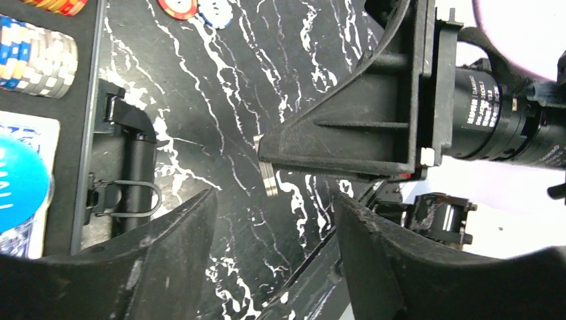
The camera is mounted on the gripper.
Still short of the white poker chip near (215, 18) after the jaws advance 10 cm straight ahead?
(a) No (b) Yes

(b) Yes

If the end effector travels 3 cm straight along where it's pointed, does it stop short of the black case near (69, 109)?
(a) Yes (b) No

(a) Yes

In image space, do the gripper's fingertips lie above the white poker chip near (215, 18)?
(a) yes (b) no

(b) no

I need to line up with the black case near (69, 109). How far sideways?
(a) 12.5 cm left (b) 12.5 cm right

(a) 12.5 cm left

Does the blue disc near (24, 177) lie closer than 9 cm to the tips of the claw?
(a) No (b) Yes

(a) No

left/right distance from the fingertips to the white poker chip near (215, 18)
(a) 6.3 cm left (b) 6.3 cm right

(a) 6.3 cm left

